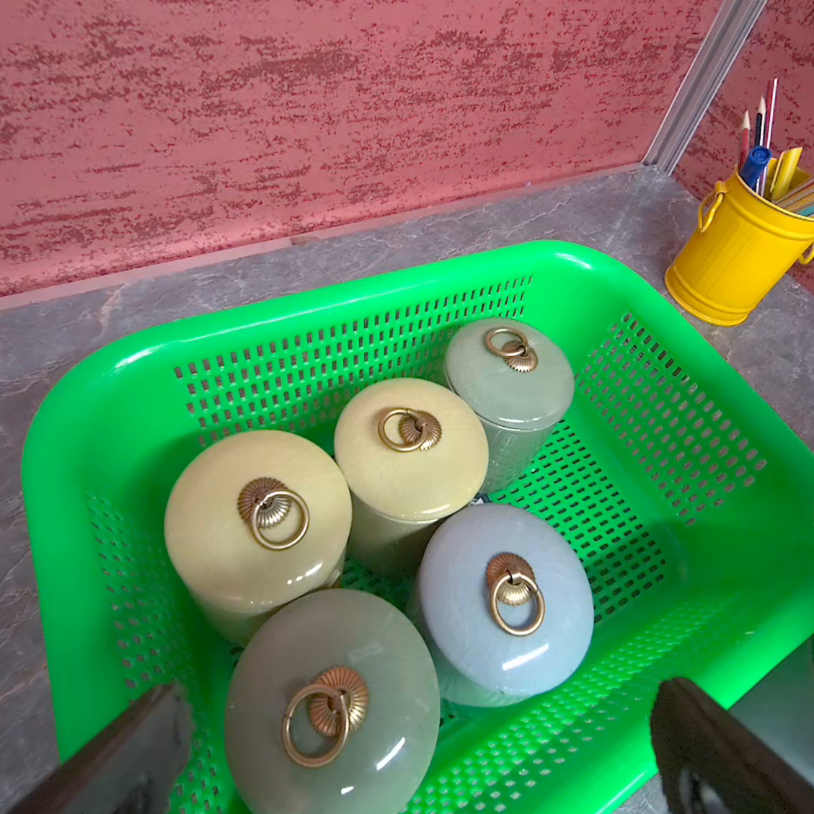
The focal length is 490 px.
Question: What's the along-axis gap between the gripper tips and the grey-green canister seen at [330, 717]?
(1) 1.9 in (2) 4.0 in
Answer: 1

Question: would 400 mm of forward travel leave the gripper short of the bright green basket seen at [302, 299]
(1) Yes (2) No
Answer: 2

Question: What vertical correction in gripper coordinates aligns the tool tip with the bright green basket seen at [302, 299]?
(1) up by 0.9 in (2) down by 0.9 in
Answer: 1

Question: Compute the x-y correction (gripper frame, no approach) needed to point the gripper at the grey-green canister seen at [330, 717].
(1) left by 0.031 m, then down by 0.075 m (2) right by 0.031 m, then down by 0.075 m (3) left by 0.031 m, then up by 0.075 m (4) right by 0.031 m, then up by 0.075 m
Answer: 1

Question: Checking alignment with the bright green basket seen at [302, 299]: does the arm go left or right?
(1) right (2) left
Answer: 2

